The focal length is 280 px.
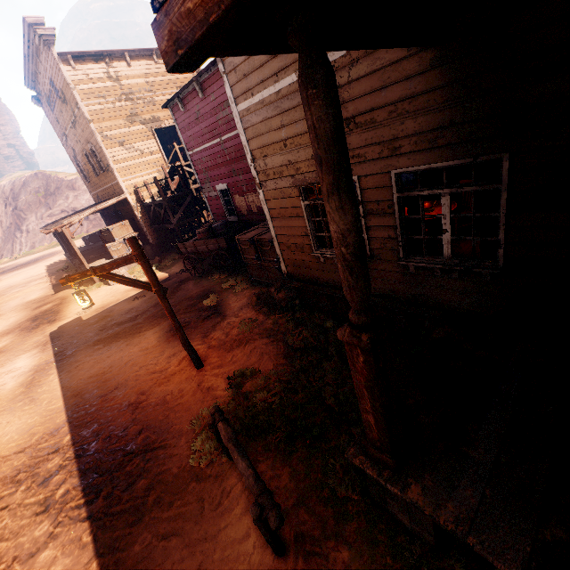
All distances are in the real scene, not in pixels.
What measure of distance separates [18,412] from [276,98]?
982cm

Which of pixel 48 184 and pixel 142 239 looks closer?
pixel 142 239

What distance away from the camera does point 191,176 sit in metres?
19.7

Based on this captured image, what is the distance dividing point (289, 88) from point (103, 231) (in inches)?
658

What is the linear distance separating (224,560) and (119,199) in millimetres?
18458

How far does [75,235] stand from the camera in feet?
163

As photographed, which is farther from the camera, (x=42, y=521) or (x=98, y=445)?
(x=98, y=445)

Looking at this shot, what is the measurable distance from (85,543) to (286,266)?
239 inches

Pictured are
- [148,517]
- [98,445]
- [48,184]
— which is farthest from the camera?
[48,184]

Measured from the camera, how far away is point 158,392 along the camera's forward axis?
259 inches

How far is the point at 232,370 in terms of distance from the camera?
650 cm

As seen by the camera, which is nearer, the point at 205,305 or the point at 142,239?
the point at 205,305

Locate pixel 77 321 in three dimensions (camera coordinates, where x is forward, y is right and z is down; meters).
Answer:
(12.30, -8.93, 1.56)

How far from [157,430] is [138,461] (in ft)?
1.99

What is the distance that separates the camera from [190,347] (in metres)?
6.62

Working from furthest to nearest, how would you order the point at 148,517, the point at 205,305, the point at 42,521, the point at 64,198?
the point at 64,198 > the point at 205,305 > the point at 42,521 > the point at 148,517

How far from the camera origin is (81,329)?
11.3 meters

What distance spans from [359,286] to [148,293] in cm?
1277

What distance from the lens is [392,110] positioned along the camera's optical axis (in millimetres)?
3855

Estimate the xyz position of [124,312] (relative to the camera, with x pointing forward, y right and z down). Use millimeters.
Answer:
(11703, -6601, 1115)

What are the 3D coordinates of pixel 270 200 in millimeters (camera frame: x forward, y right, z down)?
(6570, -339, -1940)

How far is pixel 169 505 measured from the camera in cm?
422

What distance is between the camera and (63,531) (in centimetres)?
432
